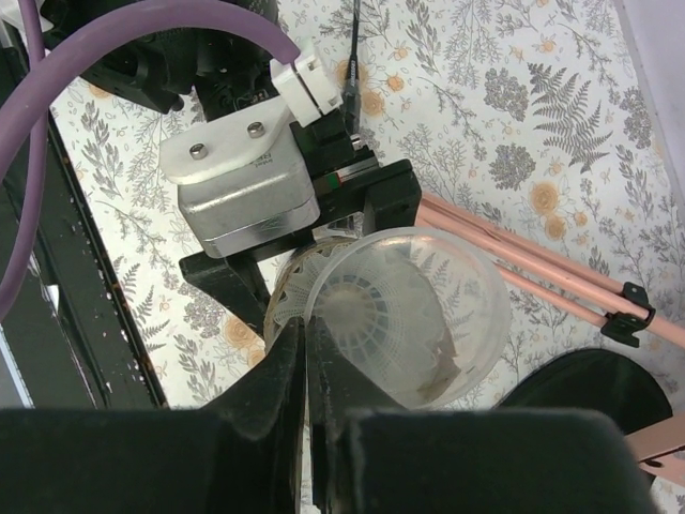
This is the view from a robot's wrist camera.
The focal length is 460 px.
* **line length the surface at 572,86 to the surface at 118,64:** 57.0 centimetres
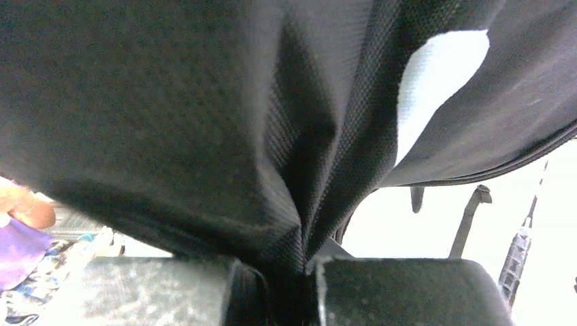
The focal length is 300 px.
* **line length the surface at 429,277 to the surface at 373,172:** 4.7 centimetres
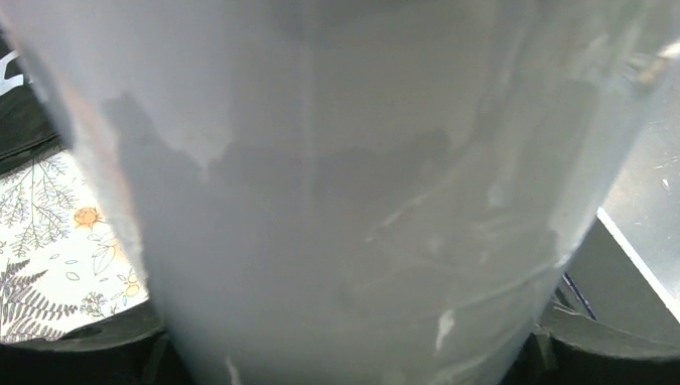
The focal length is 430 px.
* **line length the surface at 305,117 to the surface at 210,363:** 5.5 centimetres
